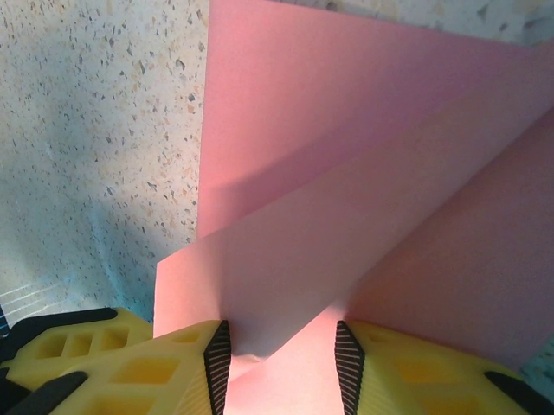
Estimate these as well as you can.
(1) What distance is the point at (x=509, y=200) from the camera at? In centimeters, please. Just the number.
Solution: 6.0
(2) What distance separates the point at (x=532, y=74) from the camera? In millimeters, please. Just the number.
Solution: 53
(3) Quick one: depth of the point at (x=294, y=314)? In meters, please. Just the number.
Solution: 0.089
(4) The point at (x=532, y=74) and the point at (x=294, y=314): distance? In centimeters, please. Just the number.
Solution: 7.0
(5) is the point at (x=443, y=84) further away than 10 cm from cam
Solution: No.
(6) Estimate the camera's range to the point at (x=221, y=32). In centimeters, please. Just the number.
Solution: 9.0
